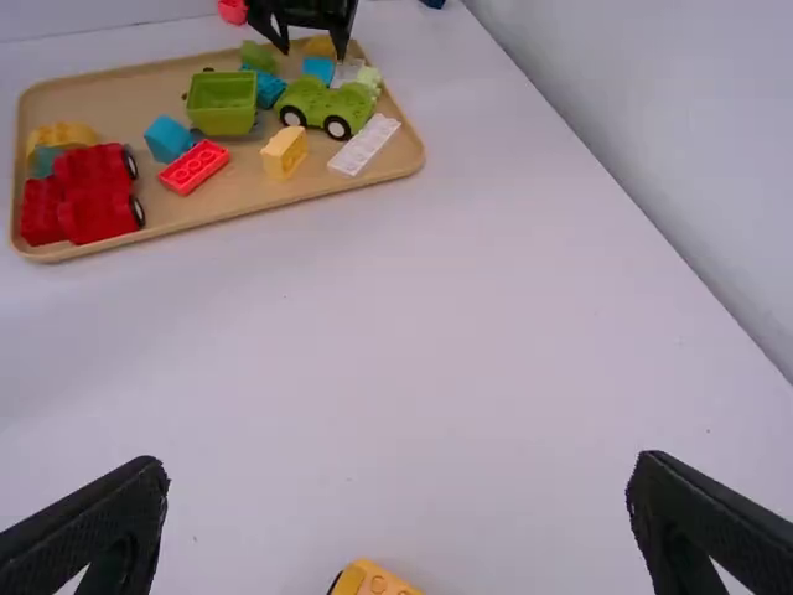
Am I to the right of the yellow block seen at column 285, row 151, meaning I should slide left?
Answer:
yes
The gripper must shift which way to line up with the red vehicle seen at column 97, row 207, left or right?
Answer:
left
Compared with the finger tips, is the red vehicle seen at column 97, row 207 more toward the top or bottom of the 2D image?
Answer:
top
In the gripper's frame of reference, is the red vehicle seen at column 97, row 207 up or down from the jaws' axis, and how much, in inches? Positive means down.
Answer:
1.2
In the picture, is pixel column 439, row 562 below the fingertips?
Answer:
yes
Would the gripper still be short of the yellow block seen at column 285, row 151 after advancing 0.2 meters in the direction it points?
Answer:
yes
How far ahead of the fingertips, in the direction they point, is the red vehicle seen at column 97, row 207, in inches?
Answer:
12.8
